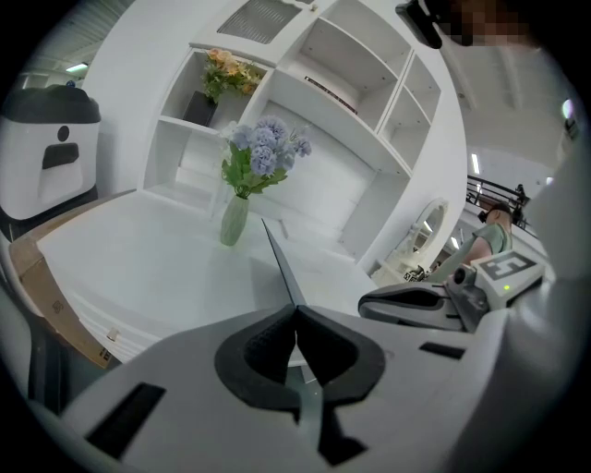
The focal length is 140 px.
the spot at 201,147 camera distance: 0.497 meters.
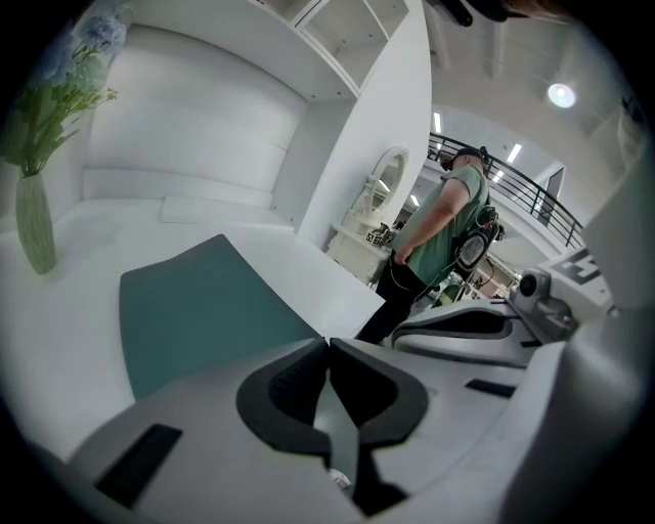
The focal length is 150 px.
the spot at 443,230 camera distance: 0.607 meters.
